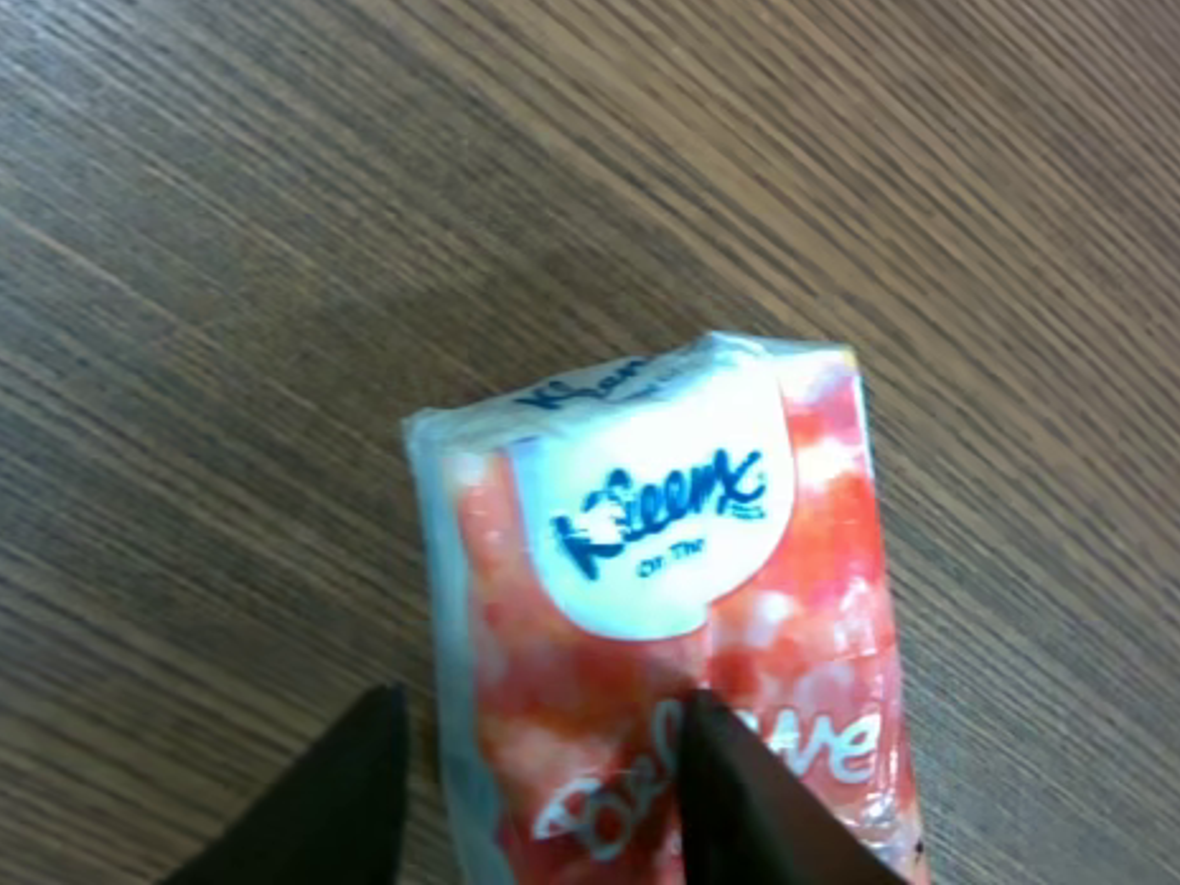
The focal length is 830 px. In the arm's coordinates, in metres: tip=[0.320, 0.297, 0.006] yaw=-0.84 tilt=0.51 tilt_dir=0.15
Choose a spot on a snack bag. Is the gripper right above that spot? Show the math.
Snack bag: pixel (647, 504)
Spot straight below the gripper: (539, 728)
Offset right in the picture ≈ 0.006 m
Offset up in the picture ≈ 0.027 m
Picture right, in the arm's axes = (cos(yaw), sin(yaw)) = (cos(-0.84), sin(-0.84)) = (0.667, -0.745)
Picture up, in the arm's axes = (-sin(yaw), cos(yaw)) = (0.745, 0.667)
Move = offset right × picture right + offset up × picture up = 0.006 × (0.667, -0.745) + 0.027 × (0.745, 0.667) = (0.024, 0.014) m
Target = tip + move = (0.320, 0.297) + (0.024, 0.014) = (0.344, 0.311) m
Length of the move = √(0.024² + 0.014²) = 0.028 m
Lined up (within 0.02 m)? 0.028 ≥ 0.02, so no
